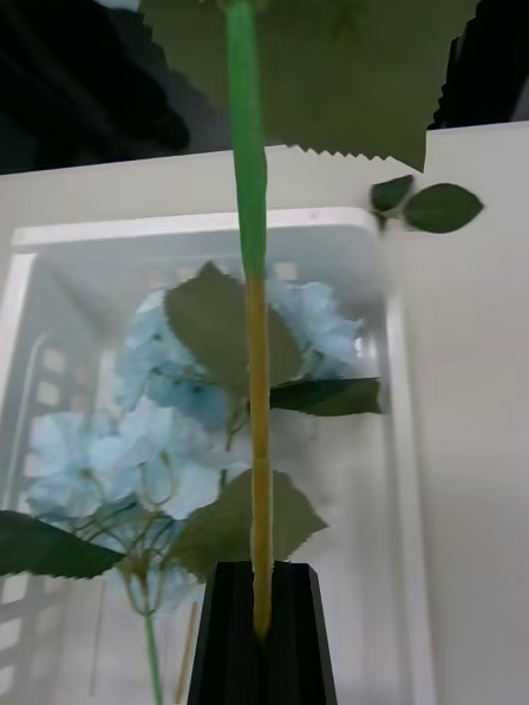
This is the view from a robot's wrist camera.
**Question:** Find the distance between pixel (x=385, y=628) and the camera. (in centimetres) Format: JSON
**Answer:** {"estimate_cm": 31.9}

**Question:** distance from camera to pixel (x=357, y=194), in centimetres? Format: JSON
**Answer:** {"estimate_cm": 43.6}

**Question:** Next, the distance between pixel (x=59, y=187) and pixel (x=526, y=332). (in centimetres) Format: JSON
**Answer:** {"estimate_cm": 47.3}

**Question:** What's the as-the-crow-flies distance from pixel (x=278, y=175) to pixel (x=128, y=655), in centimetres? Format: JSON
**Answer:** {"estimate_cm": 42.6}

**Question:** Depth to pixel (x=59, y=187), please. (in centimetres) Format: JSON
**Answer:** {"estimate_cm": 48.5}

**Question:** How far would I have to move to get from pixel (x=385, y=628) to pixel (x=112, y=175) in a straight line, in centimetres? Format: JSON
**Answer:** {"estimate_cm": 47.8}

